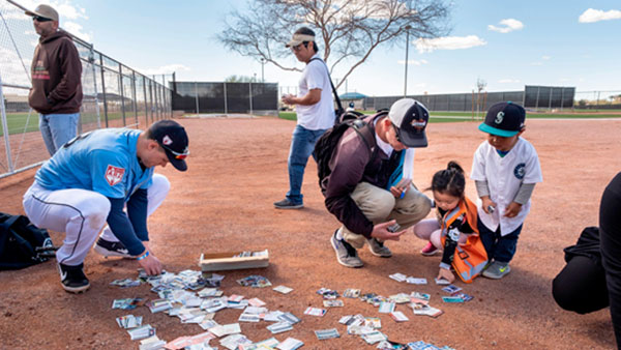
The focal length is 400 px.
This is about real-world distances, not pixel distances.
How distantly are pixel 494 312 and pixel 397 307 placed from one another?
1.88ft

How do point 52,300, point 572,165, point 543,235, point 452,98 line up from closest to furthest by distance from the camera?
point 52,300 < point 543,235 < point 572,165 < point 452,98

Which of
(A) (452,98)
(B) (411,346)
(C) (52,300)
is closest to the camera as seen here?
(B) (411,346)

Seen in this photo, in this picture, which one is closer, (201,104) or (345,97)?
(201,104)

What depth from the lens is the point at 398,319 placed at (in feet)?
7.47

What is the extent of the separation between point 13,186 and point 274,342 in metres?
5.01

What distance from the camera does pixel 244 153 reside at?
9.23 meters

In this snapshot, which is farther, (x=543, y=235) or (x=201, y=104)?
(x=201, y=104)

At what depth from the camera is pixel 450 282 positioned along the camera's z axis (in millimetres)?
2760

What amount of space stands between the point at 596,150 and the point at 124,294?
10.2 m

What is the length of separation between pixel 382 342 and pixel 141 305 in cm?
144

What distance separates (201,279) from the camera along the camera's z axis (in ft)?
9.09

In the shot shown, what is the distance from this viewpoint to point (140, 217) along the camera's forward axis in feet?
9.37

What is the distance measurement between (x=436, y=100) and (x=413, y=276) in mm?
46703

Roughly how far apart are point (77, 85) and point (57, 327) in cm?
283

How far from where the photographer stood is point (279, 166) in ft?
25.2

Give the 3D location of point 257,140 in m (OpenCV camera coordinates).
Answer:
(-1.63, -1.06, 12.11)

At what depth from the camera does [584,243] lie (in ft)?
7.82

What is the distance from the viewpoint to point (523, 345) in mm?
2064

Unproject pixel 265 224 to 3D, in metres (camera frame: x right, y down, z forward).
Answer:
(-0.46, 0.50, 4.02)

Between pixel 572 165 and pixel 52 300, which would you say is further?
pixel 572 165

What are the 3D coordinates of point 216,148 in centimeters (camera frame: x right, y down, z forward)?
(-238, -67, 1007)

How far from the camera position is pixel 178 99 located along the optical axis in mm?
33250
